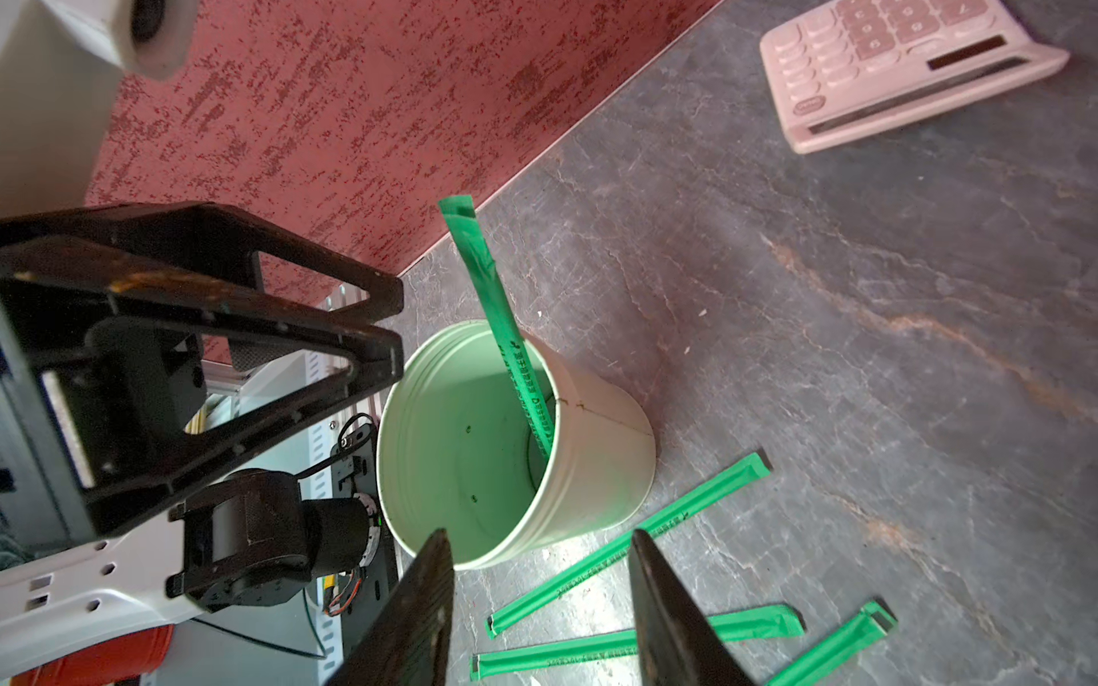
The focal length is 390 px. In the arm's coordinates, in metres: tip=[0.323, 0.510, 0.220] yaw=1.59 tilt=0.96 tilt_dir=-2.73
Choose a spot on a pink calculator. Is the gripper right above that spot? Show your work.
Pink calculator: at (871, 65)
Spot straight below the gripper: (687, 528)
Gap right in the image ≈ 0.157 m
Gap up in the image ≈ 0.263 m
Image right, in the arm's axes = (cos(yaw), sin(yaw)) = (cos(1.59), sin(1.59)) = (-0.019, 1.000)
Image up, in the arm's axes = (-sin(yaw), cos(yaw)) = (-1.000, -0.019)
Move = gap right × image right + gap up × image up = 0.157 × (-0.019, 1.000) + 0.263 × (-1.000, -0.019) = (-0.266, 0.152) m
Target = tip + move = (0.323, 0.510) + (-0.266, 0.152) = (0.057, 0.662) m
Length of the move = √((-0.266)² + 0.152²) = 0.306 m
Lined up (within 0.02 m)? 0.306 ≥ 0.02, so no
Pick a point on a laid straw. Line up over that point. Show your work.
Laid straw: at (764, 622)
Spot straight below the gripper: (687, 528)
Gap right in the image ≈ 0.037 m
Gap up in the image ≈ -0.045 m
Image right, in the arm's axes = (cos(yaw), sin(yaw)) = (cos(1.59), sin(1.59)) = (-0.019, 1.000)
Image up, in the arm's axes = (-sin(yaw), cos(yaw)) = (-1.000, -0.019)
Move = gap right × image right + gap up × image up = 0.037 × (-0.019, 1.000) + (-0.045) × (-1.000, -0.019) = (0.044, 0.038) m
Target = tip + move = (0.323, 0.510) + (0.044, 0.038) = (0.367, 0.548) m
Length of the move = √(0.044² + 0.038²) = 0.058 m
Lined up before moving (within 0.02 m)? 0.058 ≥ 0.02, so no
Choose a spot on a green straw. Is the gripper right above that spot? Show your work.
Green straw: at (749, 470)
Spot straight below the gripper: (687, 528)
Gap right in the image ≈ 0.043 m
Gap up in the image ≈ 0.033 m
Image right, in the arm's axes = (cos(yaw), sin(yaw)) = (cos(1.59), sin(1.59)) = (-0.019, 1.000)
Image up, in the arm's axes = (-sin(yaw), cos(yaw)) = (-1.000, -0.019)
Move = gap right × image right + gap up × image up = 0.043 × (-0.019, 1.000) + 0.033 × (-1.000, -0.019) = (-0.034, 0.042) m
Target = tip + move = (0.323, 0.510) + (-0.034, 0.042) = (0.289, 0.552) m
Length of the move = √((-0.034)² + 0.042²) = 0.054 m
Lined up (within 0.02 m)? 0.054 ≥ 0.02, so no
